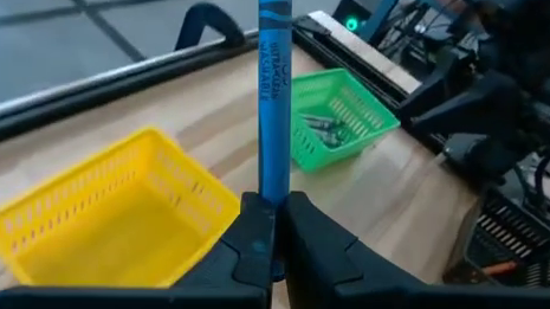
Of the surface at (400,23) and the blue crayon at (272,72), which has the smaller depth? The blue crayon at (272,72).
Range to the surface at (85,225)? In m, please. About 0.298 meters.
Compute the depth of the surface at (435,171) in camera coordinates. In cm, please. About 57.0 centimeters.
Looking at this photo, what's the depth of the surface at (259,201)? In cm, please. About 9.6 centimeters.
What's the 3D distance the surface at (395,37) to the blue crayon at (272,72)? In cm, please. About 274.5 centimeters.
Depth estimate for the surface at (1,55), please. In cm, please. About 147.8 centimeters.
